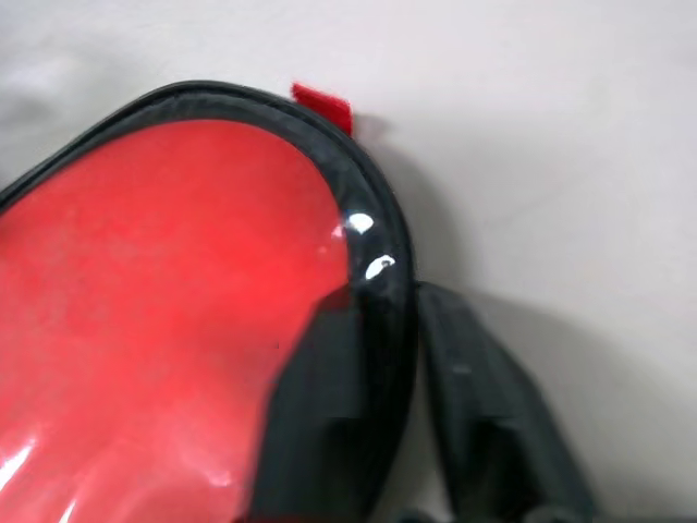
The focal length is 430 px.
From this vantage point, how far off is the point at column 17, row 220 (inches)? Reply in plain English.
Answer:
From the viewpoint of this photo, the point at column 17, row 220 is 6.2 inches away.
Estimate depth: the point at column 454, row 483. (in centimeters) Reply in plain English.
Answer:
The point at column 454, row 483 is at a depth of 6.7 centimeters.
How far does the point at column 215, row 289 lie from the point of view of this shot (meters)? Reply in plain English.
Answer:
Seen from the camera, the point at column 215, row 289 lies at a depth of 0.114 meters.
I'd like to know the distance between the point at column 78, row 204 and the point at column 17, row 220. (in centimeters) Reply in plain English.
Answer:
Measured point to point, the point at column 78, row 204 and the point at column 17, row 220 are 3.0 centimeters apart.
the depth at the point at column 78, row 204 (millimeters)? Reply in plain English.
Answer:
The range from the camera to the point at column 78, row 204 is 149 millimeters.
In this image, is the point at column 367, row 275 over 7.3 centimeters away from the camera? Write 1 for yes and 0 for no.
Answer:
1
